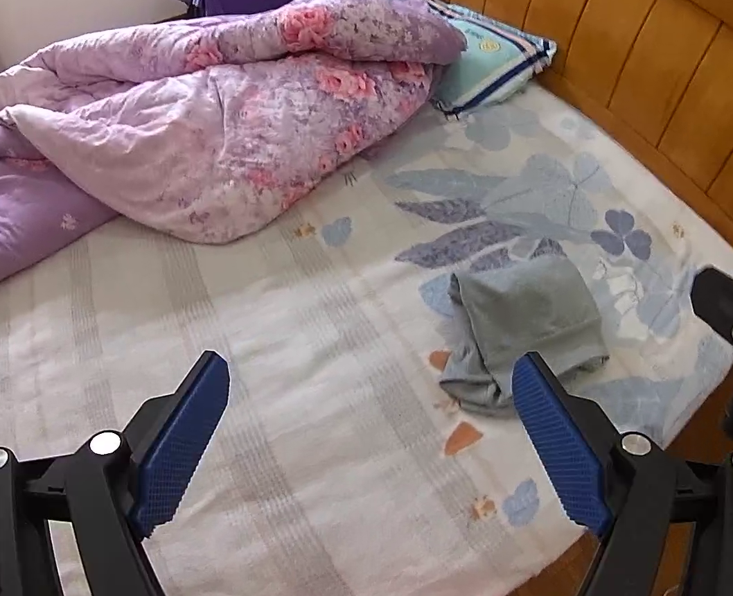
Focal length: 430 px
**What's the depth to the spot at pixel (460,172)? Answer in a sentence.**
From where the picture was taken, the spot at pixel (460,172) is about 90.5 centimetres away.

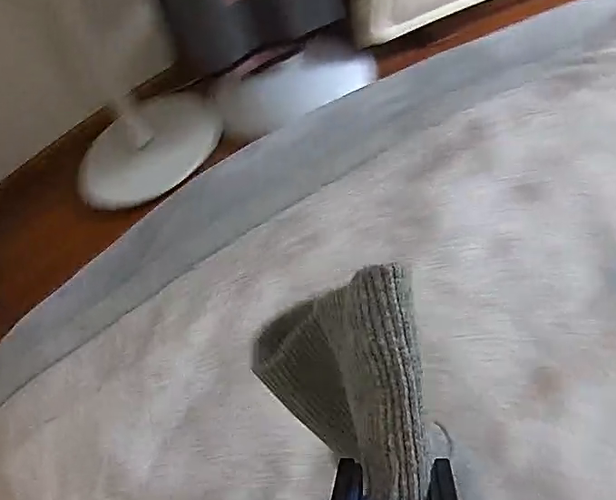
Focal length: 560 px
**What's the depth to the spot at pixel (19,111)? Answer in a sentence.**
From where the picture was taken, the spot at pixel (19,111) is about 149.2 centimetres away.

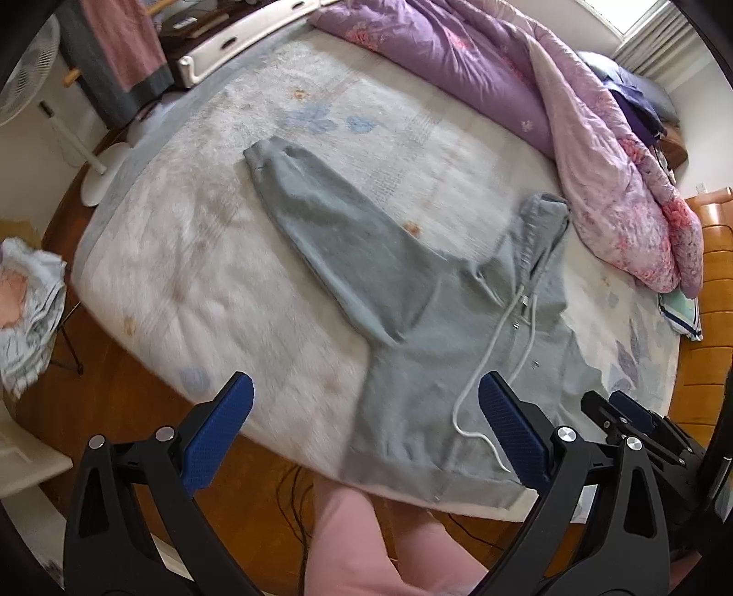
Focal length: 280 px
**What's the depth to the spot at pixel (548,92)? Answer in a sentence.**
From where the picture was taken, the spot at pixel (548,92) is about 51.0 centimetres away.

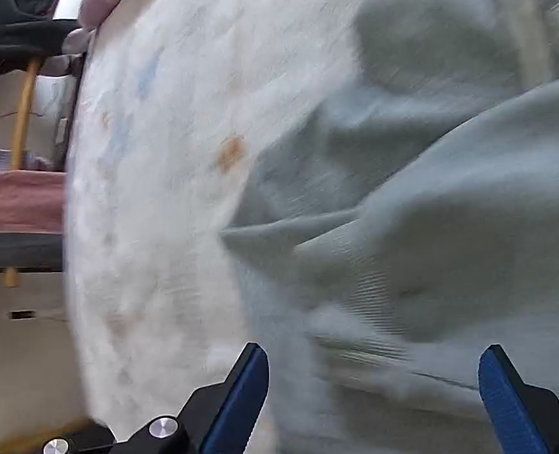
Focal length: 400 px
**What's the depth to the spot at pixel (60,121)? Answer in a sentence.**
From where the picture was taken, the spot at pixel (60,121) is about 147.2 centimetres away.

